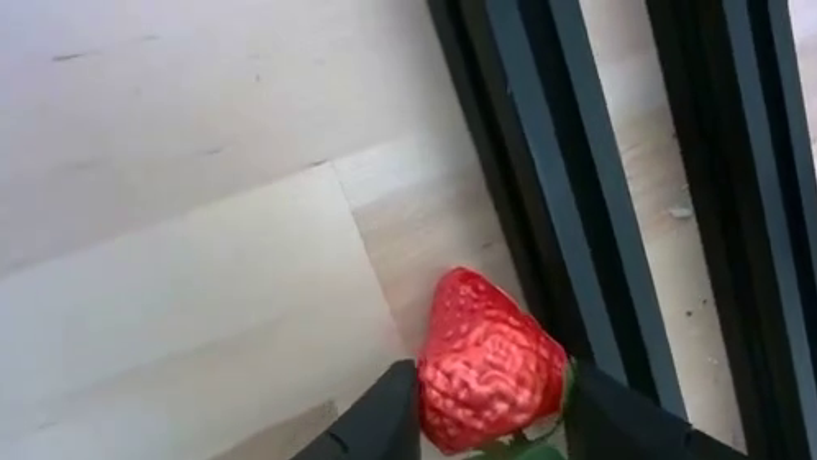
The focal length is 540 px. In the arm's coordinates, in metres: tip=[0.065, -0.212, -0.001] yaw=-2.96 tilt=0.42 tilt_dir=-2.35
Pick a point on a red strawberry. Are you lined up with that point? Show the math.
Red strawberry: pixel (489, 370)
Going straight down, the gripper lands at: (506, 386)
Offset right in the image: about -0.010 m
Offset up in the image: about 0.007 m
Image right, in the arm's axes = (cos(yaw), sin(yaw)) = (cos(-2.96), sin(-2.96)) = (-0.984, -0.181)
Image up, in the arm's axes = (-sin(yaw), cos(yaw)) = (0.181, -0.984)
Move = offset right * image right + offset up * image up = -0.010 * (-0.984, -0.181) + 0.007 * (0.181, -0.984) = (0.011, -0.005) m
Goal = tip + move = (0.065, -0.212) + (0.011, -0.005) = (0.076, -0.217) m
Distance to move = sqrt(0.011^2 + (-0.005)^2) = 0.012 m
Lined up (within 0.02 m)? 0.012 < 0.02, so yes
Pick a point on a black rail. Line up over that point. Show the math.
Black rail: pixel (589, 214)
Going straight down, the gripper lands at: (506, 386)
Offset right in the image: about 0.014 m
Offset up in the image: about 0.035 m
Image right, in the arm's axes = (cos(yaw), sin(yaw)) = (cos(-2.96), sin(-2.96)) = (-0.984, -0.181)
Image up, in the arm's axes = (-sin(yaw), cos(yaw)) = (0.181, -0.984)
Move = offset right * image right + offset up * image up = 0.014 * (-0.984, -0.181) + 0.035 * (0.181, -0.984) = (-0.007, -0.037) m
Goal = tip + move = (0.065, -0.212) + (-0.007, -0.037) = (0.058, -0.249) m
Distance to move = sqrt((-0.007)^2 + (-0.037)^2) = 0.038 m
Lined up before moving (within 0.02 m)? 0.038 >= 0.02, so no
